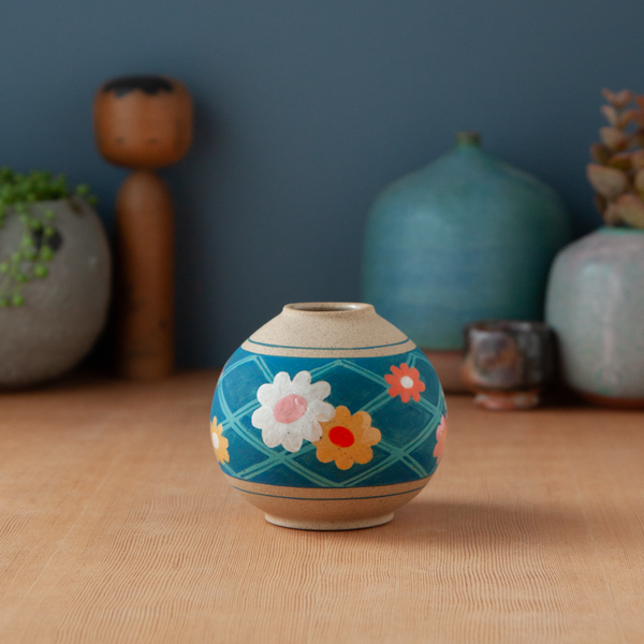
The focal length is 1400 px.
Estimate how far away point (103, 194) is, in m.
1.20
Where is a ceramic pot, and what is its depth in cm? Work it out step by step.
Position in the image: (460, 248)
Endpoints: (392, 321), (529, 175)
Size in the image = √((529 - 392)² + (321 - 175)²) = 200 px
Actual size ≈ 15.6 cm
Depth = focal length · actual size / size in the image = 1400 · 15.6 / 200 = 109.2 cm
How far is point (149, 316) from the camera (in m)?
1.16
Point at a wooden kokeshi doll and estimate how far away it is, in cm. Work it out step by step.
Position in the image: (143, 214)
Endpoints: (143, 76), (145, 377)
Size in the image = √((145 - 143)² + (377 - 76)²) = 301 px
Actual size ≈ 24.8 cm
Depth = focal length · actual size / size in the image = 1400 · 24.8 / 301 = 115.3 cm
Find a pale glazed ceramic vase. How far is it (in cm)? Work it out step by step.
Position in the image: (328, 419)
Endpoints: (210, 414), (444, 421)
Size in the image = √((444 - 210)² + (421 - 414)²) = 234 px
Actual size ≈ 12.2 cm
Depth = focal length · actual size / size in the image = 1400 · 12.2 / 234 = 73.0 cm
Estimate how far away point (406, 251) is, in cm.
109.6
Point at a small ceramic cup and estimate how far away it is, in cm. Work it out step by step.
Position in the image: (508, 363)
Endpoints: (472, 391), (549, 328)
Size in the image = √((549 - 472)² + (391 - 328)²) = 99 px
Actual size ≈ 7.3 cm
Depth = focal length · actual size / size in the image = 1400 · 7.3 / 99 = 103.2 cm
